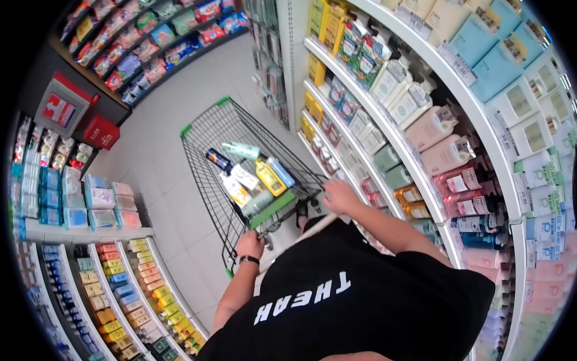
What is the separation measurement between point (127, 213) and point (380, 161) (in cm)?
202.3

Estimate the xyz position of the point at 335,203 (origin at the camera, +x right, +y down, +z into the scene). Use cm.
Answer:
(15.4, 7.6, 60.2)

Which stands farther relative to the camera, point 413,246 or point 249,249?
point 249,249

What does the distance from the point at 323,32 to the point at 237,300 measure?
0.901 m

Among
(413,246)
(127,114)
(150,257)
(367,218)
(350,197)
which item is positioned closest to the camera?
(413,246)

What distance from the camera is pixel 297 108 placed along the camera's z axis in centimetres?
122.8

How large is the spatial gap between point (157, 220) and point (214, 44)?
226.2cm

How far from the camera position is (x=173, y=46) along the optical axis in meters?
1.664

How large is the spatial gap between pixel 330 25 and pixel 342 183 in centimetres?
56.9

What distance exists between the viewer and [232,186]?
110.4 centimetres

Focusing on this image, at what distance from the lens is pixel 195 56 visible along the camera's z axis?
1860mm

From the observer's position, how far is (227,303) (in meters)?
0.397

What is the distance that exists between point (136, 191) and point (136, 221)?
60.8 centimetres

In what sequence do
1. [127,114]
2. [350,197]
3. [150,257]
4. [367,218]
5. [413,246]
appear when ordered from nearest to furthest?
[413,246] → [367,218] → [350,197] → [150,257] → [127,114]

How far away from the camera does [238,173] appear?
44.50 inches

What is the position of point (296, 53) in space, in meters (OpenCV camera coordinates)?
(0.027, -0.589, 0.736)

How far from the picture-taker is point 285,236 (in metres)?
1.446

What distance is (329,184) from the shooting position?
648mm

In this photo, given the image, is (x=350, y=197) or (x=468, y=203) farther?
(x=350, y=197)

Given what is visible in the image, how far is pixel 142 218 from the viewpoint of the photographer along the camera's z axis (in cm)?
143.7

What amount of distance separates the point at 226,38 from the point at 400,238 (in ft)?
9.017

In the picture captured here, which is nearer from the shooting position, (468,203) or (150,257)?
(468,203)

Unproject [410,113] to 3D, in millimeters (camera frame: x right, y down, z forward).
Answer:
(341, -193, 431)
